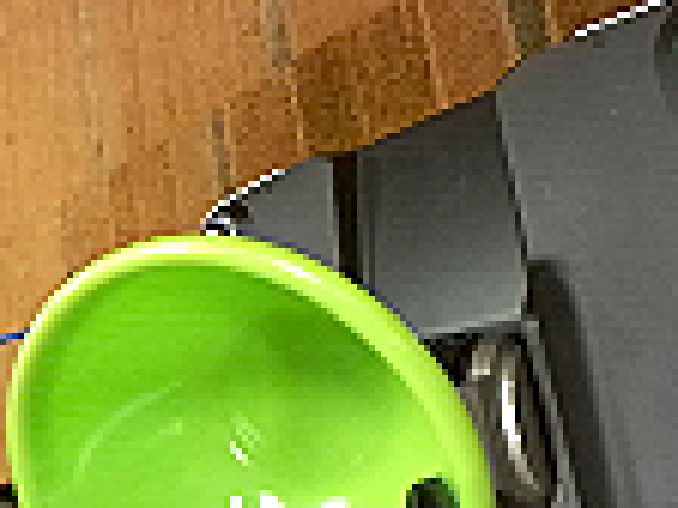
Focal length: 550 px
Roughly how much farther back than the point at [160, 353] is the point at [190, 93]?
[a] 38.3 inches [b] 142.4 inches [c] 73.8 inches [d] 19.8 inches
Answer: a
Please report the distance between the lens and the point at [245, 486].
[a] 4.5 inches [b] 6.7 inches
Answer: b
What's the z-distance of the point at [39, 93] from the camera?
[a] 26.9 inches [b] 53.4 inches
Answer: b
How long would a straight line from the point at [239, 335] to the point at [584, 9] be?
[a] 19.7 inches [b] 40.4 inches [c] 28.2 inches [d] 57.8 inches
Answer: c
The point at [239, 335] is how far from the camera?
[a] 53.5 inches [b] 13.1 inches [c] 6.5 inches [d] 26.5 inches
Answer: c
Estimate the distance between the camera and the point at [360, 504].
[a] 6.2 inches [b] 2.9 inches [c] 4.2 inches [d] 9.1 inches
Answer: a
